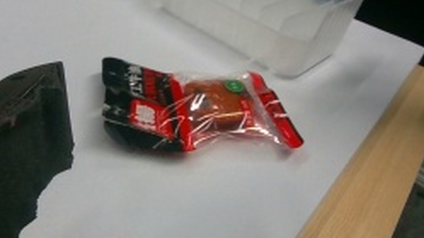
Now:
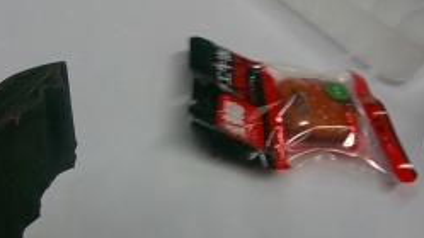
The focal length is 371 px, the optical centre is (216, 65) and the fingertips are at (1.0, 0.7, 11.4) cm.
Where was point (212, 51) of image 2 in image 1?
[123, 68]
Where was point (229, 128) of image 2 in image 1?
[141, 125]
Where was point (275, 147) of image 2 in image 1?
[182, 136]
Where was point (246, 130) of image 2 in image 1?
[156, 127]
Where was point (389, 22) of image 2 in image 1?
[273, 27]
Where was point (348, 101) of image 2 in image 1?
[244, 92]
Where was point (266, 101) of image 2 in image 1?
[173, 101]
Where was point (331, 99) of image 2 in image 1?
[229, 93]
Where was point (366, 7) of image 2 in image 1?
[255, 17]
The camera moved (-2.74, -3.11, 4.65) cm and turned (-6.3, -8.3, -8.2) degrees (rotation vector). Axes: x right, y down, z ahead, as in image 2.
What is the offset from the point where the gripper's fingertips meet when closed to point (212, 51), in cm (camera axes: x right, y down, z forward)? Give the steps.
In image 1: (123, 68)
Lens distortion: small
Without the rotation = (123, 68) rotated by (6.3, 8.3, 8.2) degrees = (181, 18)
Parallax in y = 18 - 51 = -33 px
Pixels from centre = 18 - 65 = -47 px
Depth = (focal length * move down - pixels from centre * move ahead) / parallax = (371 * (-3.11) - (-47) * 4.65) / (-33) = (-1153.81 - (-218.55)) / (-33) = -935.26 / (-33) = 28.3 cm
Right of the camera = (x - centre x) * depth / focal length = (212 - 216) * 28.3 / 371 = -0.3 cm
Down from the camera = (y - centre y) * depth / focal length = (51 - 65) * 28.3 / 371 = -1.1 cm
Offset = (right, down, depth) - fingertips = (-0.3, -1.1, 28.3) - (1.0, 0.7, 11.4) = (-1.3, -1.8, 16.9) cm
Between the fingers? no
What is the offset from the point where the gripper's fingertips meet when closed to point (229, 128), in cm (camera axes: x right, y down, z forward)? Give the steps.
In image 1: (141, 125)
Lens distortion: small
Without the rotation = (141, 125) rotated by (6.3, 8.3, 8.2) degrees = (191, 76)
Parallax in y = 76 - 128 = -52 px
Pixels from centre = 76 - 65 = 11 px
Depth = (focal length * move down - pixels from centre * move ahead) / parallax = (371 * (-3.11) - 11 * 4.65) / (-52) = (-1153.81 - 51.15) / (-52) = -1204.96 / (-52) = 23.2 cm
Right of the camera = (x - centre x) * depth / focal length = (229 - 216) * 23.2 / 371 = 0.8 cm
Down from the camera = (y - centre y) * depth / focal length = (128 - 65) * 23.2 / 371 = 3.9 cm
Offset = (right, down, depth) - fingertips = (0.8, 3.9, 23.2) - (1.0, 0.7, 11.4) = (-0.2, 3.2, 11.8) cm
Between the fingers? no
